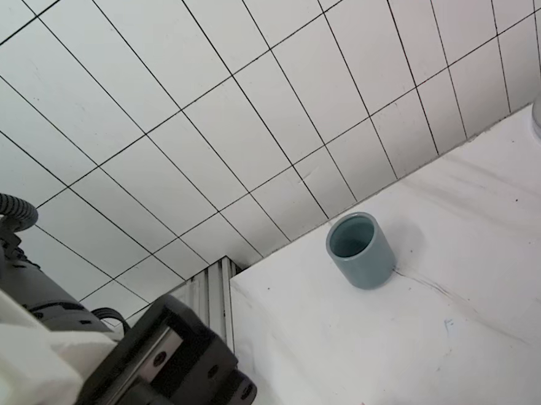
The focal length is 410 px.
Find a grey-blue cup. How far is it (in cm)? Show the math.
Position in the image: (362, 272)
Edges: (340, 219), (382, 283)
Size in pixels = √((382 − 340)² + (283 − 219)²) = 77 px
Real size ≈ 10.0 cm
Depth = focal length × real size ÷ size in pixels = 410 × 10.0 ÷ 77 = 53.2 cm
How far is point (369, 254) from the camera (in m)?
0.527
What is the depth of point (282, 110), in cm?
60.1
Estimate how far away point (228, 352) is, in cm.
17.9
